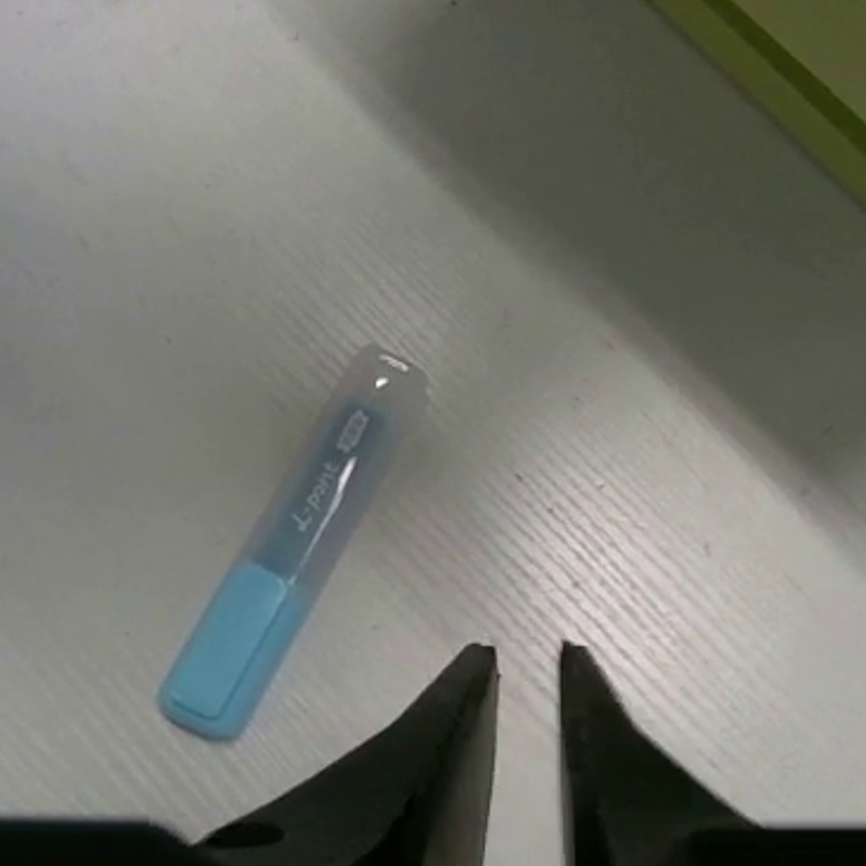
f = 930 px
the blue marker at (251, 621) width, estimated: 2.3cm
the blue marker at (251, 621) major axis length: 11.9cm
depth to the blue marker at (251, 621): 24.6cm
